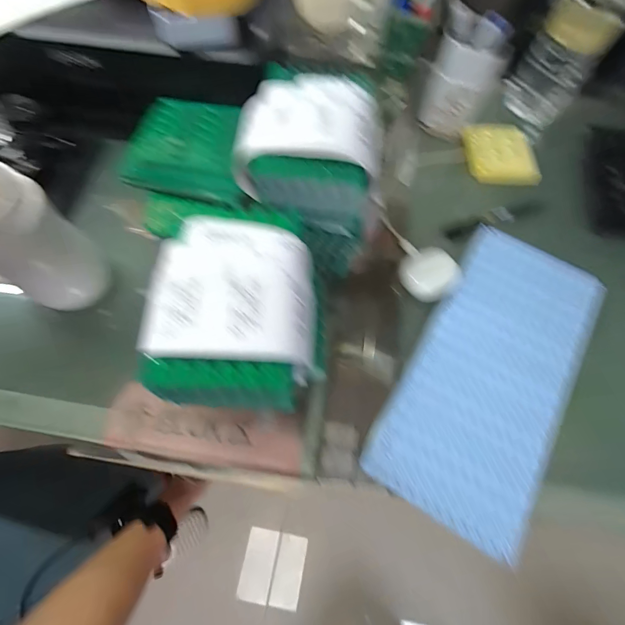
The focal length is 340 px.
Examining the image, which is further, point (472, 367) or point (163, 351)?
point (472, 367)

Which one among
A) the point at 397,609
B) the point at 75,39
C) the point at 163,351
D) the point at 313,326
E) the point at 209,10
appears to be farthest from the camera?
the point at 397,609

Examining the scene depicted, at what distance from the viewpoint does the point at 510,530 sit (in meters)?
0.27

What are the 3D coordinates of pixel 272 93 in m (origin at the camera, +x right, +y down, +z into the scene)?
(-0.034, -0.186, 0.289)

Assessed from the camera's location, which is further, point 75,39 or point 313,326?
point 75,39

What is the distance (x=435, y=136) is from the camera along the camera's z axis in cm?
46.5

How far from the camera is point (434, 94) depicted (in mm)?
423

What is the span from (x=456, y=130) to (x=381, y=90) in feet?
0.37

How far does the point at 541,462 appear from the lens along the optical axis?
0.984 ft

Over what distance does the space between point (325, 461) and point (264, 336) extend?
0.16 m

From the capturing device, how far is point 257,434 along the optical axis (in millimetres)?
316

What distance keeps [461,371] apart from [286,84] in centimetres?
30.3

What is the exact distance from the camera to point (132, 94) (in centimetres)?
36.9

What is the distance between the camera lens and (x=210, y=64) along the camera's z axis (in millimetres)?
336

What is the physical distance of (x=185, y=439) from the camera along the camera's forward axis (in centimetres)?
31.4

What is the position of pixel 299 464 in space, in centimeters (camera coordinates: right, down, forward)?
(-1.2, 13.7, 30.7)

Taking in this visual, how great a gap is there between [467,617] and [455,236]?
1273 mm

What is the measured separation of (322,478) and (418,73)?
0.47m

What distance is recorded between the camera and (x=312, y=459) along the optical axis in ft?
1.01

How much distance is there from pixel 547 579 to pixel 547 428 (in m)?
1.17

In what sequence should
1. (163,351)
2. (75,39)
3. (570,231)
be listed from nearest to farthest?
(163,351)
(75,39)
(570,231)

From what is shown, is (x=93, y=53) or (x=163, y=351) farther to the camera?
(x=93, y=53)

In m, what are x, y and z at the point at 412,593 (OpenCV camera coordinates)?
(0.338, 0.949, 1.151)
